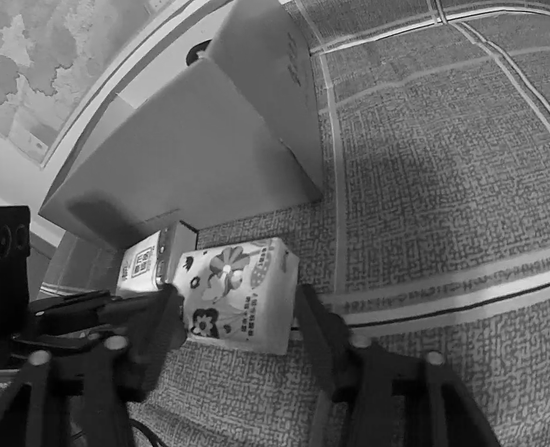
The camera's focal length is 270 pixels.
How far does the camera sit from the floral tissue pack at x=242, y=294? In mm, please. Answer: 119
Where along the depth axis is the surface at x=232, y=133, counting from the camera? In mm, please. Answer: 116
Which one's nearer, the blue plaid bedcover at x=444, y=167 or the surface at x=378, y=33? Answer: blue plaid bedcover at x=444, y=167
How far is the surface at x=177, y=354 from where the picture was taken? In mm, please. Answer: 153
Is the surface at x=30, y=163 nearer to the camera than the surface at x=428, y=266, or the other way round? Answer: surface at x=428, y=266
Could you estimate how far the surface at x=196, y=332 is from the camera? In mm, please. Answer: 121
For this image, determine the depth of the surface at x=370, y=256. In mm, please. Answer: 125
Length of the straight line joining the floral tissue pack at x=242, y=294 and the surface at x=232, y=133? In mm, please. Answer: 73
